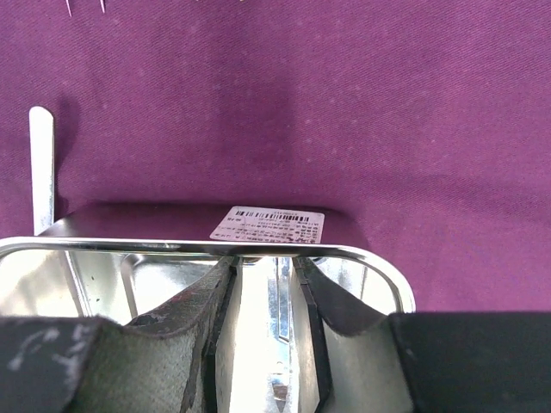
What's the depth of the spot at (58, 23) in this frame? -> 12 centimeters
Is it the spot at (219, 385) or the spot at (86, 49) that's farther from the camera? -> the spot at (86, 49)
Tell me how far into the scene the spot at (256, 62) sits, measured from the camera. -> 12 centimeters
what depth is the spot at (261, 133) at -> 13 centimeters
